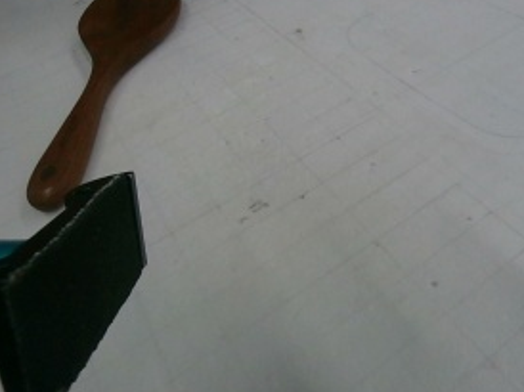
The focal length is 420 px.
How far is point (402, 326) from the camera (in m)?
0.152
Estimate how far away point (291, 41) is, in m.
0.281
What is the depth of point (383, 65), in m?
0.251
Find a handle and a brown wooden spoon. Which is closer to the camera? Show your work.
Handle: pixel (60, 171), depth ≈ 20.8 cm
Brown wooden spoon: pixel (129, 16), depth ≈ 30.7 cm
Comparison: 20.8 < 30.7
Closer to the camera: handle
